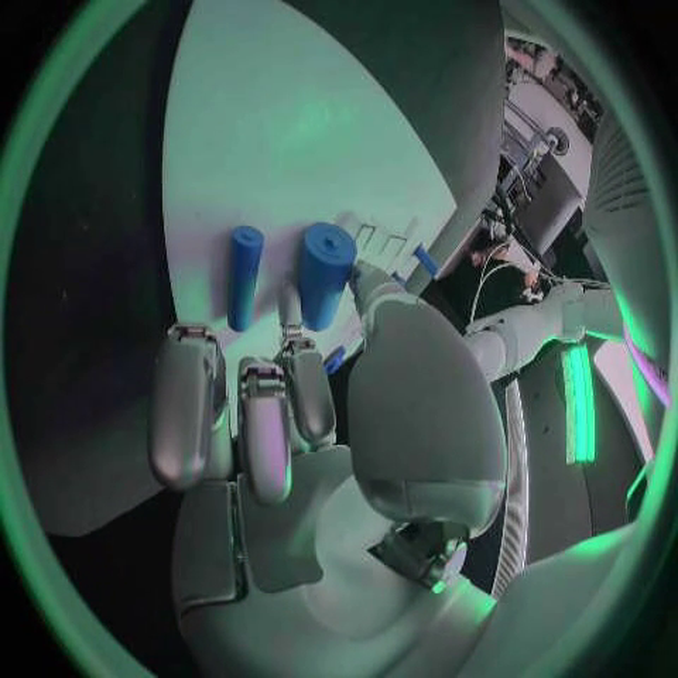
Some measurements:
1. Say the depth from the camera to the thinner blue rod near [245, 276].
roughly 8.2 cm
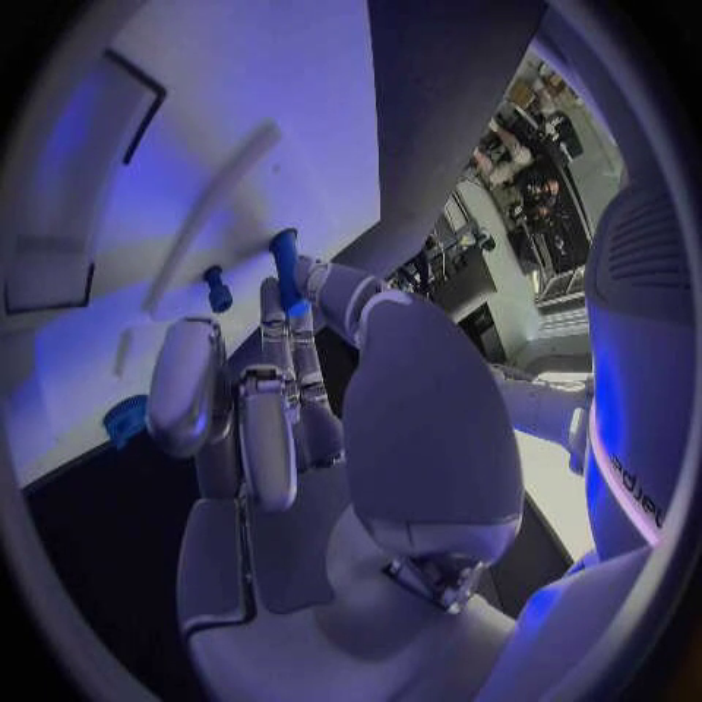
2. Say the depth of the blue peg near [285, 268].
roughly 11.1 cm
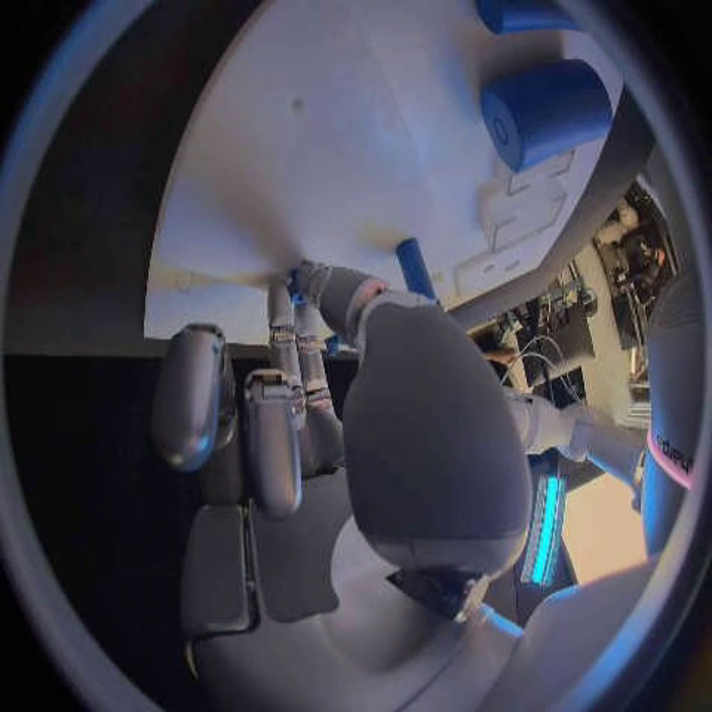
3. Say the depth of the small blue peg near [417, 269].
roughly 11.3 cm
